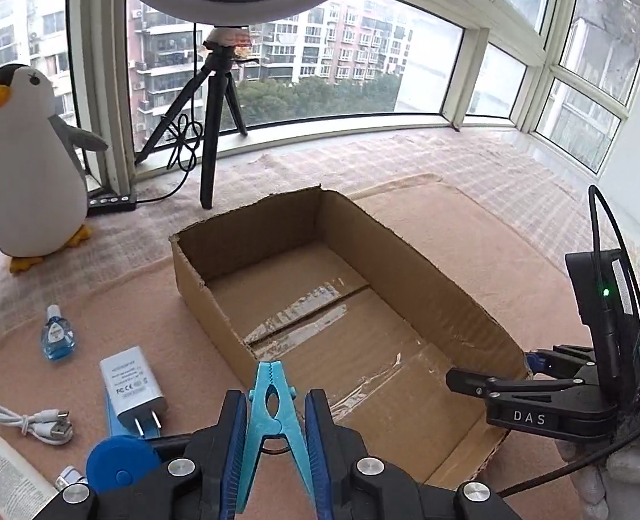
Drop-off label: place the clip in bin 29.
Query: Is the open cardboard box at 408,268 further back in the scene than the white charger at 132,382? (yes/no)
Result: yes
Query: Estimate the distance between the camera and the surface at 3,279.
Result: ~24.8 centimeters
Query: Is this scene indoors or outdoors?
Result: Indoors
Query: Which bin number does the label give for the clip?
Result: The label says the clip goes in bin 29.
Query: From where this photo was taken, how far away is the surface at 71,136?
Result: ~26.1 centimeters
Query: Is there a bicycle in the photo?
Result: No
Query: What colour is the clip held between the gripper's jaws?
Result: Blue
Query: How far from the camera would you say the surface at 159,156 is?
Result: ~42.6 centimeters
